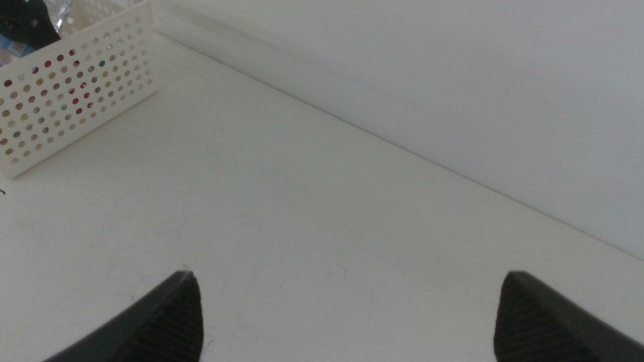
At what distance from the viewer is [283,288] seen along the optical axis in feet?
1.66

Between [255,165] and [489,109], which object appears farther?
[255,165]

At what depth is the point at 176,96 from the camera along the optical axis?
70.4cm

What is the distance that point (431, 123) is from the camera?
61.6 cm

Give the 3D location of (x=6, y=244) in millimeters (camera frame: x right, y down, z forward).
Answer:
(-333, 67, 509)

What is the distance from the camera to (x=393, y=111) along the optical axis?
639 millimetres

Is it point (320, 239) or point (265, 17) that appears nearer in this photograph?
point (320, 239)

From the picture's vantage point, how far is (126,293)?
485 mm

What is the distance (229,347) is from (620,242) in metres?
0.46

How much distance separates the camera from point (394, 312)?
0.50 meters

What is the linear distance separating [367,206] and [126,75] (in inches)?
14.14

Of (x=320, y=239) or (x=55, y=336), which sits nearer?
(x=55, y=336)

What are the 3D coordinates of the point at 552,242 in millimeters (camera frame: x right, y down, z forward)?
(276, 74, 586)

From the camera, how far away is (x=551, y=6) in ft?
1.49

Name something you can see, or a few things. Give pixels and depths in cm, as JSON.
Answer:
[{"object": "white tabletop", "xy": [301, 222], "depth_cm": 56.9}, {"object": "dustbin", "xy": [78, 88], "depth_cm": 57.9}]

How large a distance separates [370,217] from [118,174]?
1.023ft

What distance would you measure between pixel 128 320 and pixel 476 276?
1.646 feet

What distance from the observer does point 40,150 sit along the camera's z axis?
57.9cm
